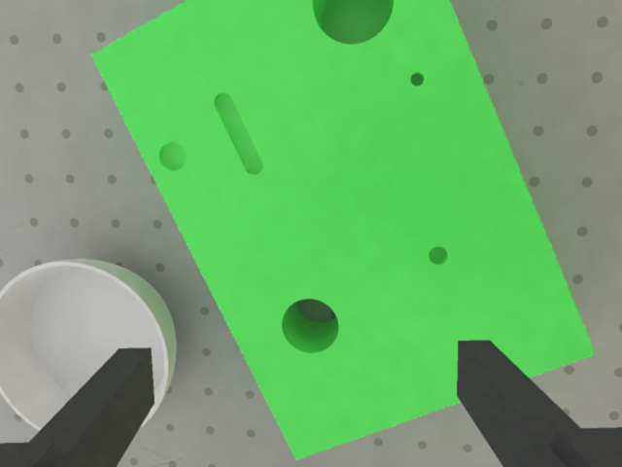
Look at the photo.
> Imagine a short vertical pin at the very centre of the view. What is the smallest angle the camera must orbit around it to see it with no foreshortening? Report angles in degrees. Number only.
77
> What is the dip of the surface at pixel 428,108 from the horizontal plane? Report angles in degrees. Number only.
0
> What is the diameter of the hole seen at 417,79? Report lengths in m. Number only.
0.005
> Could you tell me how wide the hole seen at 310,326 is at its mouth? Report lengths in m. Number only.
0.023
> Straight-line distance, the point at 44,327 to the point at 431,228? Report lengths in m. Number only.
0.195
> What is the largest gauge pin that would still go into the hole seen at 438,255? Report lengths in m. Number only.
0.007
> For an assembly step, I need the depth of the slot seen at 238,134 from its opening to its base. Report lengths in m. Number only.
0.003
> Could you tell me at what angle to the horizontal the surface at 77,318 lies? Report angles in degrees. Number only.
0
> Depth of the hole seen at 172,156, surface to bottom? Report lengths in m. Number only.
0.003
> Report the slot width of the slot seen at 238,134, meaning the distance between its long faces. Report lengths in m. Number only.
0.007
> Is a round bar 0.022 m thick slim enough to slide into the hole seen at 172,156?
No.
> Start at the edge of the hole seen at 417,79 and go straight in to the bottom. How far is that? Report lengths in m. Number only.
0.006
